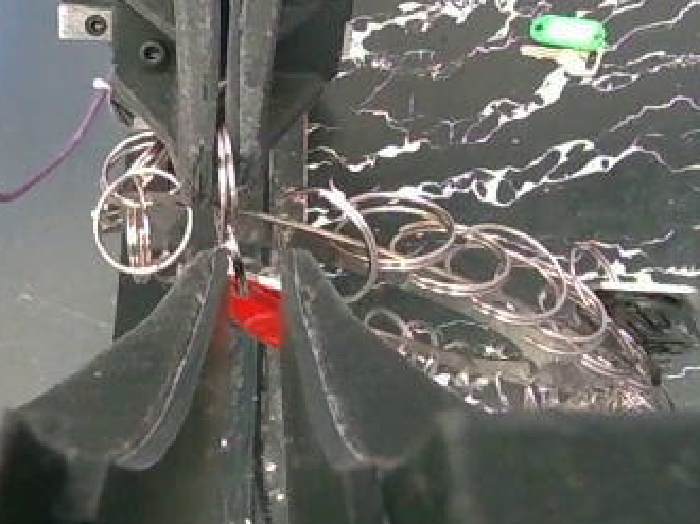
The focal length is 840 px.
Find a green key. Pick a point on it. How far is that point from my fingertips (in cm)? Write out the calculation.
Where the fingertips would meet: pixel (253, 267), depth ≈ 14.9 cm
Green key: pixel (550, 30), depth ≈ 55.6 cm
Forward = object depth - fingertip depth = 55.6 - 14.9 = 40.7 cm
Right of the fingertips ≈ 19.5 cm
Down from the fingertips ≈ -10.4 cm
Total distance = √(forward² + right² + down²) = √(40.7² + 19.5² + (-10.4)²) = 46.3 cm
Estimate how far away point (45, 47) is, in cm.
78.1
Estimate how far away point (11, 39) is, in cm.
80.6
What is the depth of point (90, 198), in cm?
68.1
